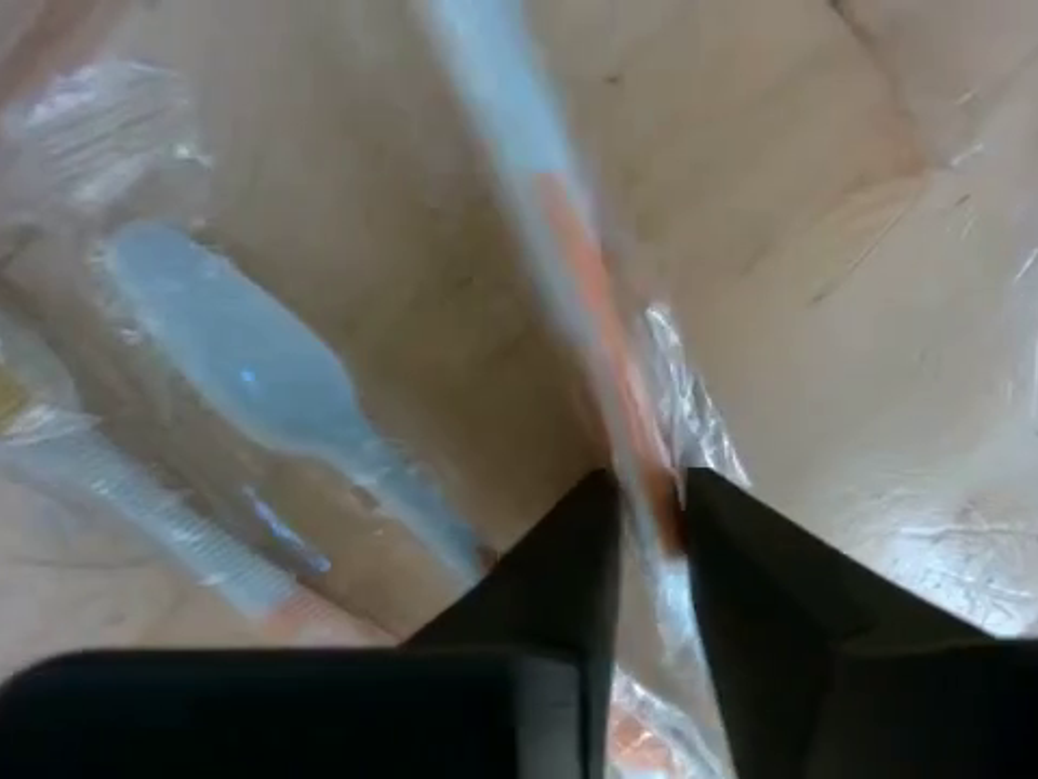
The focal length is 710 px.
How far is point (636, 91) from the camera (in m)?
0.082
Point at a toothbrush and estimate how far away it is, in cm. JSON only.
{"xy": [262, 368], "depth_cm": 8.2}
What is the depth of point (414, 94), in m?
0.077
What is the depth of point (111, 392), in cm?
8.0
